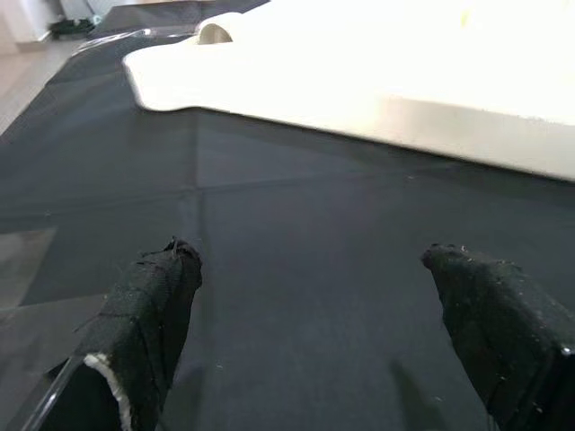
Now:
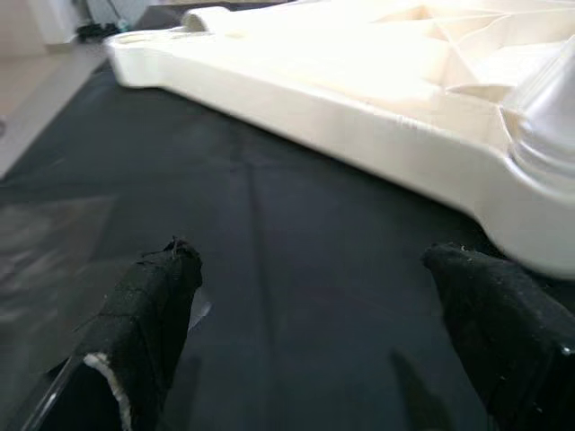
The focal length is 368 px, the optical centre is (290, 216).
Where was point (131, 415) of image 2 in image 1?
on the gripper
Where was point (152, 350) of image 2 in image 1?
on the gripper
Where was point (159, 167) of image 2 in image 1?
[119, 189]
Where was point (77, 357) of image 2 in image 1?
on the gripper
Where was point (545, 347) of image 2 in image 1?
on the gripper
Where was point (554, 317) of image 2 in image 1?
on the gripper
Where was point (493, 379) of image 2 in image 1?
on the gripper
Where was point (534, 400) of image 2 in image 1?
on the gripper
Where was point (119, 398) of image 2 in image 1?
on the gripper
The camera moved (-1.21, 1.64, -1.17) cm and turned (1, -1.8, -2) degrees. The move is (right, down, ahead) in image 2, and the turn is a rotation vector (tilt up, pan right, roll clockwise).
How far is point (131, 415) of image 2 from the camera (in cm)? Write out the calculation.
Match in image 1: it moves with the camera, so can't triangulate
Depth by eye ≈ 6.5 cm
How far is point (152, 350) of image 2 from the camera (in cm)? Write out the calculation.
Match in image 1: it moves with the camera, so can't triangulate
Depth by eye ≈ 7.0 cm
